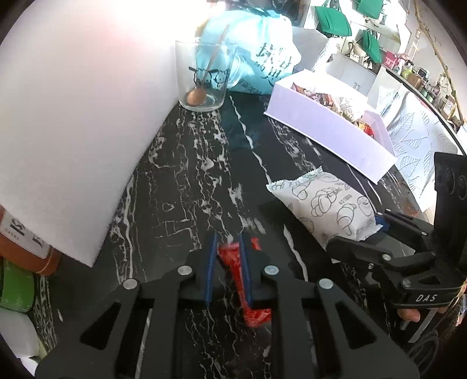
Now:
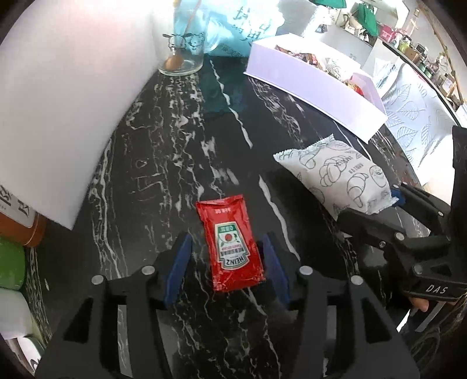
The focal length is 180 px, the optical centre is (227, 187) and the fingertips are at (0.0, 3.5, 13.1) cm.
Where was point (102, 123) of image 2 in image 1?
[126, 158]
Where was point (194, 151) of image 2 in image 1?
[221, 197]
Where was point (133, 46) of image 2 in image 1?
[156, 76]
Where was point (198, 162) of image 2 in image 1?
[226, 210]
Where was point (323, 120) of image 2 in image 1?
[338, 164]
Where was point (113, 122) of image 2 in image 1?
[135, 157]
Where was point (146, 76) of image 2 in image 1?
[167, 109]
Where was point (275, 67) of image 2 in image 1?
[295, 110]
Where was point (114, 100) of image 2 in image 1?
[136, 134]
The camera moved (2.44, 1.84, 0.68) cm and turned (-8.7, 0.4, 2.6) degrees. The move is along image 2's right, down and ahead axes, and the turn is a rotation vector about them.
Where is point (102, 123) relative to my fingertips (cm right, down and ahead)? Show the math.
Match in image 1: (126, 158)
Lens distortion: too large to triangulate
Estimated depth: about 14.4 cm
Right of the camera: about -12.9 cm
Down from the camera: about -6.6 cm
Offset = (right, down, depth) - fingertips = (-12.9, -6.6, 14.4) - (0.0, 3.5, 13.1) = (-12.9, -10.1, 1.3) cm
If I closed now, would that point be between the fingertips? no
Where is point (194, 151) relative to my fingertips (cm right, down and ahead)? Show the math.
Match in image 1: (221, 197)
Lens distortion: small
Corrected for the turn = (221, 197) rotated by (8.7, -0.4, -2.6) degrees = (220, 170)
Disparity in x = 220 - 194 = 26 px
Pixels from centre = 220 - 227 = -7 px
Depth = (focal length * move right - pixels from centre * move ahead) / disparity = (180 * 2.44 - (-7) * 0.68) / 26 = (439.2 - (-4.76)) / 26 = 443.96 / 26 = 17.1 cm
Right of the camera: about -3.3 cm
Down from the camera: about -3.5 cm
Offset = (right, down, depth) - fingertips = (-3.3, -3.5, 17.1) - (0.0, 3.5, 13.1) = (-3.3, -7.0, 4.0) cm
If I closed now, would that point be between the fingertips? no
